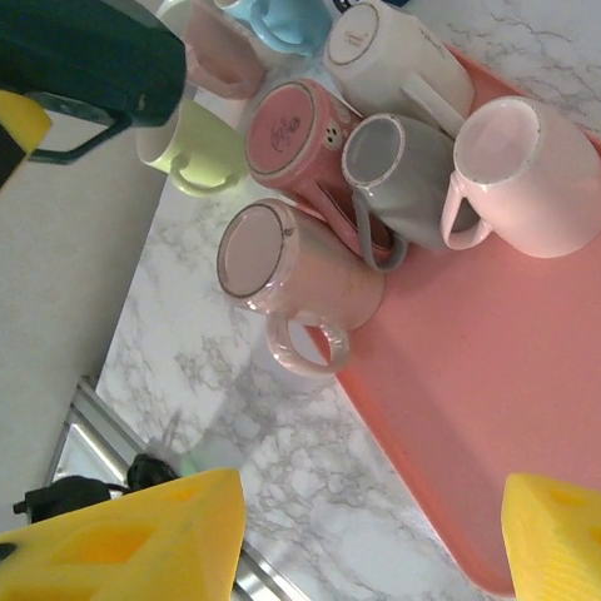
**Question:** Trimming one side off the image so that the grey mug at [402, 175] stays in, which side goes, the right or left?
**Answer:** left

**Question:** For an arm entering from the right edge of the camera's view, which of the grey mug at [402, 175] or the pale pink mug at [534, 175] is first in line?
**Answer:** the pale pink mug

**Question:** If the pale pink mug at [534, 175] is going to bump into the rose mug at [298, 138] by moving sideways, it has to move which way in the picture, left or right?
**Answer:** left

